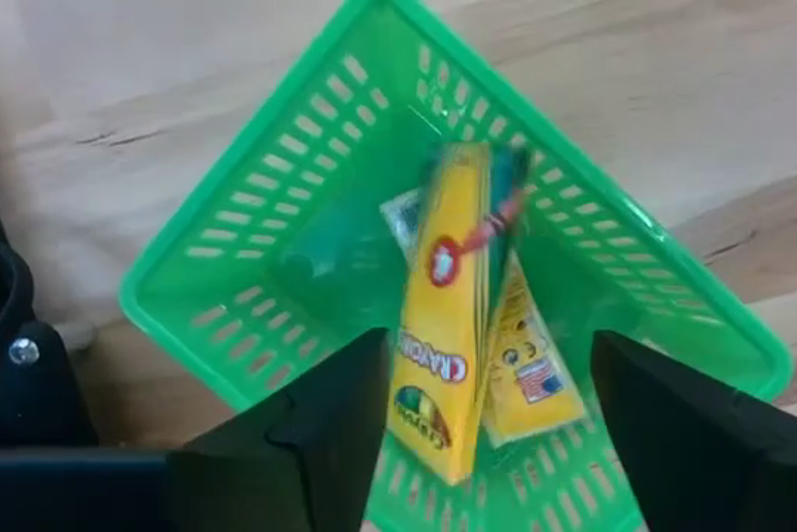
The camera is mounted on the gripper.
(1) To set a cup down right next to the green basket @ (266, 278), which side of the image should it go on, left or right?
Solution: left
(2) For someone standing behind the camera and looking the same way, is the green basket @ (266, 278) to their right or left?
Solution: left
